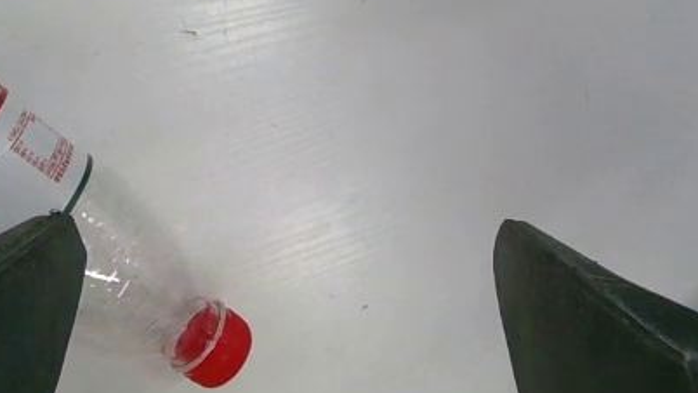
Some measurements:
Operator: Pushing it toward the image centre, which direction does the red cap at (214, 346) go: left or right?
Options: left | right
Robot: right
Operator: One statement says the red cap at (214, 346) is right of the image centre; another says it is left. Which should be rejected, the first or the second?
Options: the second | the first
Robot: the first
